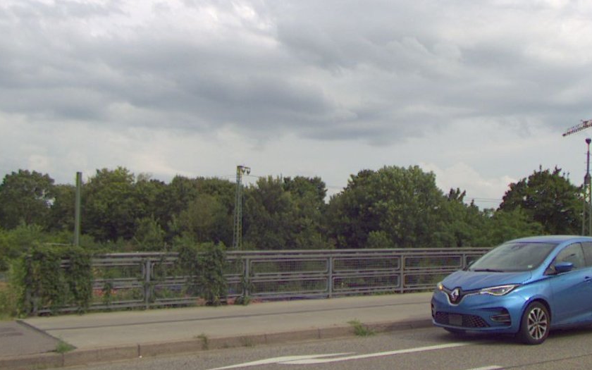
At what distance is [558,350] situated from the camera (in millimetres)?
9232

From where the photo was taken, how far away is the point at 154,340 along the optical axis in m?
9.28

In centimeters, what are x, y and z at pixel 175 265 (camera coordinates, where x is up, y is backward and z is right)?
(-148, -1320, -230)

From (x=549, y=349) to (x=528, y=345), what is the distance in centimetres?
45

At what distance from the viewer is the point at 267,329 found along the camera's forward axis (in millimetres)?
10314

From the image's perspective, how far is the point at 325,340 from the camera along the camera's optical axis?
1027cm

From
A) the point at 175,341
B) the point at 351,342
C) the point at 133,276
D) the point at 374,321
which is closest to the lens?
the point at 175,341

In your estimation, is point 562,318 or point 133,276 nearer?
point 562,318

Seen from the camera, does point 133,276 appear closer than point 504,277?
No

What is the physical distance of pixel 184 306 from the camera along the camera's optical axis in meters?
13.1

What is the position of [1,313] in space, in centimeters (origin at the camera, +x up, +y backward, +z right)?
(-210, -1163, -503)

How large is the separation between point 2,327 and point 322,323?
4.88 m

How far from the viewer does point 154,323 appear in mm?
10797

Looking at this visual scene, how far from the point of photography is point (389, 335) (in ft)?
35.8

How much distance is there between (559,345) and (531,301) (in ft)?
2.22

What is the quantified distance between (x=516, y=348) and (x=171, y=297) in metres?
8.93

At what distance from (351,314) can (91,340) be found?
4661mm

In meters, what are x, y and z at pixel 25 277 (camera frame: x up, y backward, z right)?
(-1.53, -11.77, -4.64)

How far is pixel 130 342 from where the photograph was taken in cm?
906

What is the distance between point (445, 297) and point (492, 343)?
1.14 metres

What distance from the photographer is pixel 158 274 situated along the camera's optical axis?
42.6ft

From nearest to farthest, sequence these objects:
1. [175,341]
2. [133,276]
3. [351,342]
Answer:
[175,341], [351,342], [133,276]

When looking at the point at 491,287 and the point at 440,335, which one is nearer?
the point at 491,287
